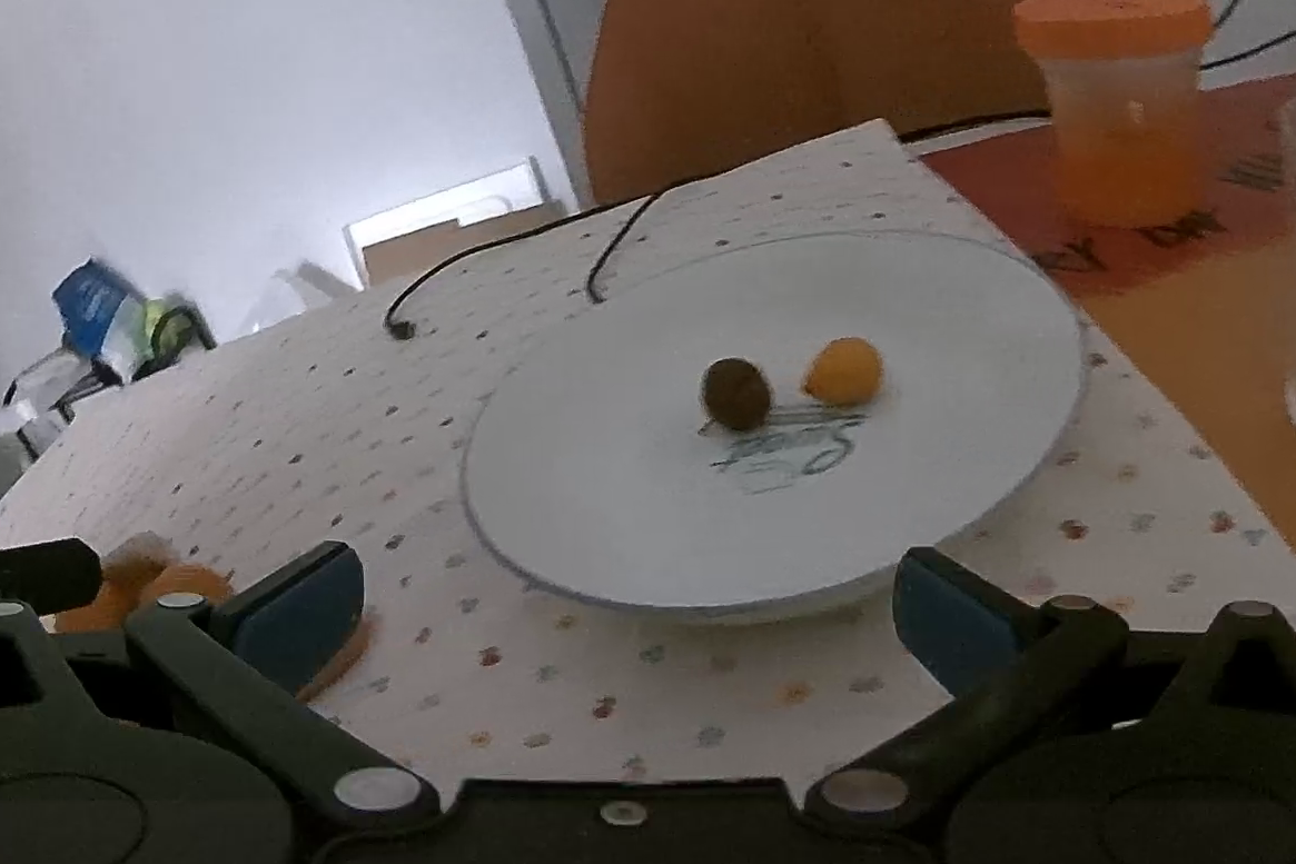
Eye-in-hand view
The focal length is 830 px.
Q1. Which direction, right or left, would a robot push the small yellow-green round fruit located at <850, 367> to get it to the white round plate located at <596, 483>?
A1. left

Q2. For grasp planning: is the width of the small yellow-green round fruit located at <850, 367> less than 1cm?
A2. no

